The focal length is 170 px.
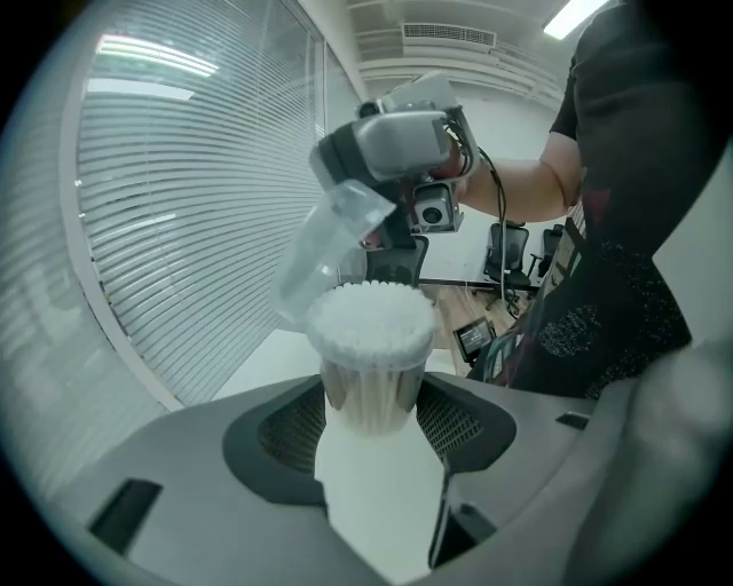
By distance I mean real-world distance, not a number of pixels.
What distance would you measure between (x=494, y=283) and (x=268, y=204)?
2.732m

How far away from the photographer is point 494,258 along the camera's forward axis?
1.840 meters

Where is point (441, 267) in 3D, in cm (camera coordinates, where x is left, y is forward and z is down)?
(-100.6, 224.3, -34.3)

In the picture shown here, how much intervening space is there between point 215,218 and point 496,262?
2502mm

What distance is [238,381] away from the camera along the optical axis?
0.375 m

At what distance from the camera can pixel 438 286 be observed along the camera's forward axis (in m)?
2.280

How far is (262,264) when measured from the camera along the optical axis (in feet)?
1.776

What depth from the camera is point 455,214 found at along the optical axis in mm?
140

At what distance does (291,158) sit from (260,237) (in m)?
0.389

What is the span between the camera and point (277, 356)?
0.462 m

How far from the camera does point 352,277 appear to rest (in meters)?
1.554

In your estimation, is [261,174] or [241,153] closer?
[241,153]

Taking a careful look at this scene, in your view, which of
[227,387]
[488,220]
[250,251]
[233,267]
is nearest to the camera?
[227,387]

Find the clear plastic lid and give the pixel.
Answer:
[328,245]

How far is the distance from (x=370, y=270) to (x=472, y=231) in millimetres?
1557

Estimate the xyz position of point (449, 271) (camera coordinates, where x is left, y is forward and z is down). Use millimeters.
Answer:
(-1129, 2250, -283)

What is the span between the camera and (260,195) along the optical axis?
48.3 cm

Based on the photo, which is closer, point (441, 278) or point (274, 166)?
point (274, 166)
